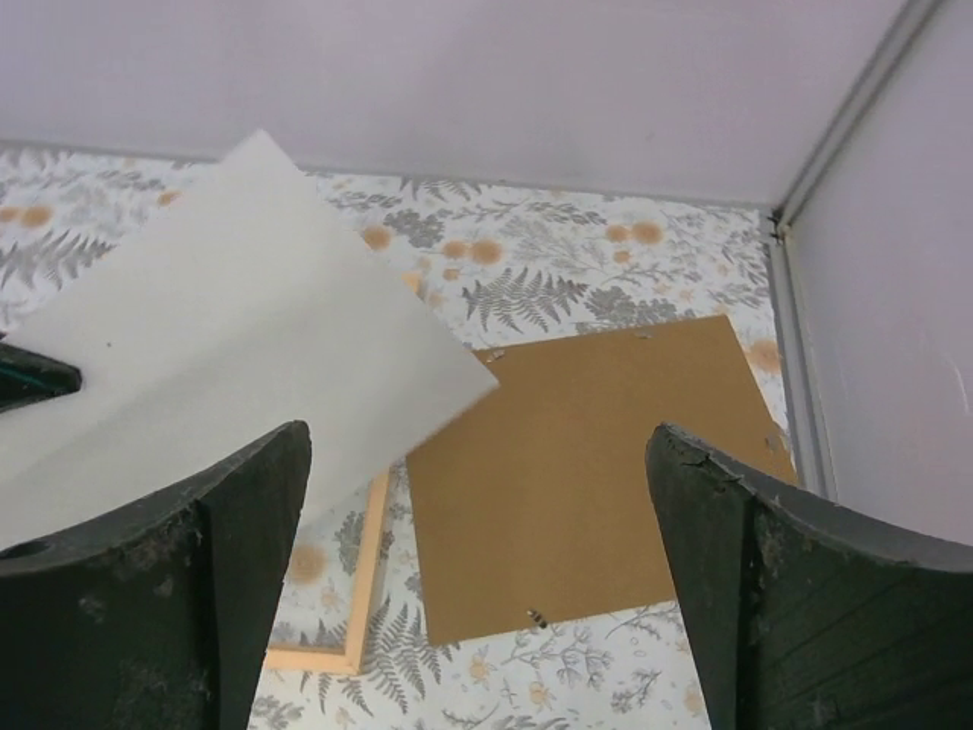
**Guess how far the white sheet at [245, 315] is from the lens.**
30.7 cm

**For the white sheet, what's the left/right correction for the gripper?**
left 12.0 cm

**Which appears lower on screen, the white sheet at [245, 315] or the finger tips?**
the finger tips

